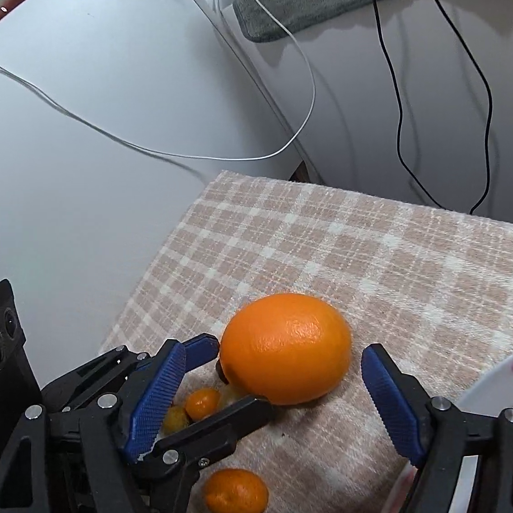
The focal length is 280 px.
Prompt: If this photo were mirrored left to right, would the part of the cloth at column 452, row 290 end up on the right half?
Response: no

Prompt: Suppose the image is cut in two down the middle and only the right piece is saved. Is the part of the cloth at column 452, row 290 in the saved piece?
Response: yes

